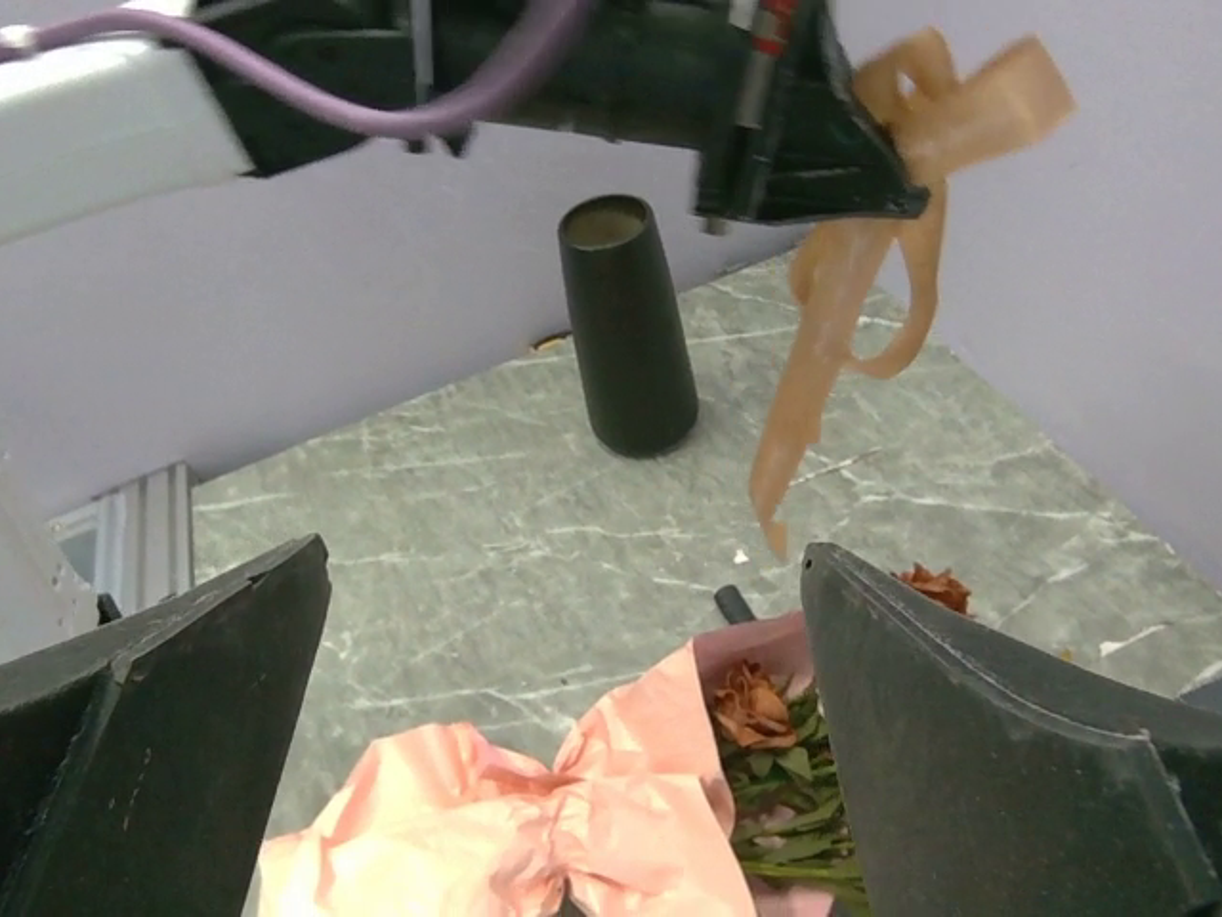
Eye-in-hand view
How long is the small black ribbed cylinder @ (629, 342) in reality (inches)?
8.7
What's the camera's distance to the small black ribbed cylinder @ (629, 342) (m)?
0.645
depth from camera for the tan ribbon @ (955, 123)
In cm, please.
30.3
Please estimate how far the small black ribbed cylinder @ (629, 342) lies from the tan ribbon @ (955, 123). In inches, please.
14.2
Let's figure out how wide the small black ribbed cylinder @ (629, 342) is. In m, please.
0.084
